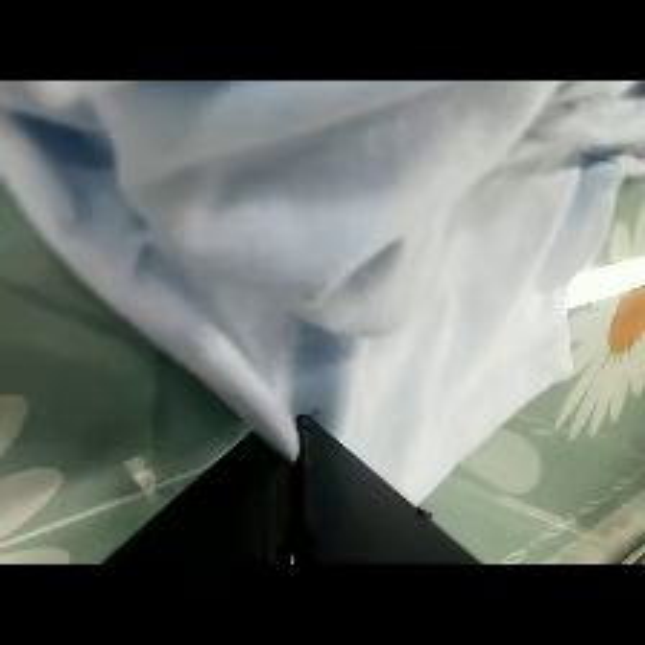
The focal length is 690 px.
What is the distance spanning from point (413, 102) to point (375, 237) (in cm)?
3.4

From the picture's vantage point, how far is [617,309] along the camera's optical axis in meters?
0.297

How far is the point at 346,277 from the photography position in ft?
0.583

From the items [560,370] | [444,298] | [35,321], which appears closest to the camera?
[35,321]

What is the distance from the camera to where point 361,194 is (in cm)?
17.1

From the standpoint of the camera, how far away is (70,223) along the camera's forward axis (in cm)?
12.6

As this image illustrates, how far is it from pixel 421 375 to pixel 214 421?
7.6 centimetres

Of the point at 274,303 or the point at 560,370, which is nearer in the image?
the point at 274,303

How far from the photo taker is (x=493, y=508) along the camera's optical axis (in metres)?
0.288

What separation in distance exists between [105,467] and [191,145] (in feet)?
0.236

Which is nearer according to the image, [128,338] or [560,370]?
[128,338]

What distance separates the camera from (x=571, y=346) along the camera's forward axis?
281 mm

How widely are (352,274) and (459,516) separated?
0.441ft

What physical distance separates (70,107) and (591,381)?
0.261 m

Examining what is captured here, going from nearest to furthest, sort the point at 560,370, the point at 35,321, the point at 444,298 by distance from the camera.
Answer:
the point at 35,321 < the point at 444,298 < the point at 560,370

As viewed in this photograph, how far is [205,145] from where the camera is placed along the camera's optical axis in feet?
0.453

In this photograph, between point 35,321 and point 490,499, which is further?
point 490,499

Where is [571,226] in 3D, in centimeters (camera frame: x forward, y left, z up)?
(24.2, -9.5, 3.8)

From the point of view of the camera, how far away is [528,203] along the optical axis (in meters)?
0.220

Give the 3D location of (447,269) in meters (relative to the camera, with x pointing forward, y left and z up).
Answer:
(0.205, -0.044, 0.019)

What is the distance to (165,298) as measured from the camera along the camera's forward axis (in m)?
0.145

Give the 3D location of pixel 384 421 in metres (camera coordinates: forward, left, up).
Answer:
(0.211, -0.026, -0.027)

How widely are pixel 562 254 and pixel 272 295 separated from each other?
0.429ft
